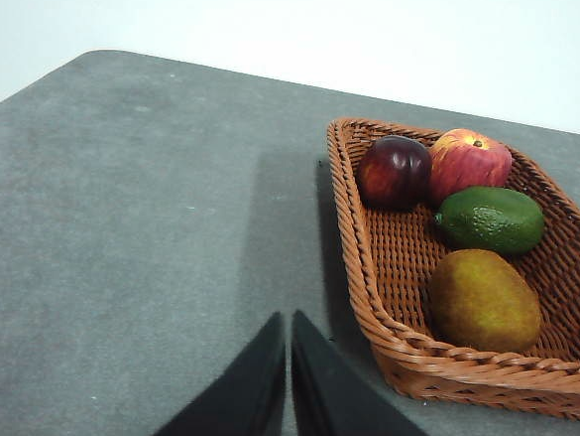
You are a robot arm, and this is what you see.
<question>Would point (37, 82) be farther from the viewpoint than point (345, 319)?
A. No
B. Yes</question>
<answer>B</answer>
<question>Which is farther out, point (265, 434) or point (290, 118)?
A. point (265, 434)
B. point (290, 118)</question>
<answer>B</answer>
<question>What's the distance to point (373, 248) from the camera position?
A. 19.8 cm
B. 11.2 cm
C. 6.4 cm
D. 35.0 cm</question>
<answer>D</answer>
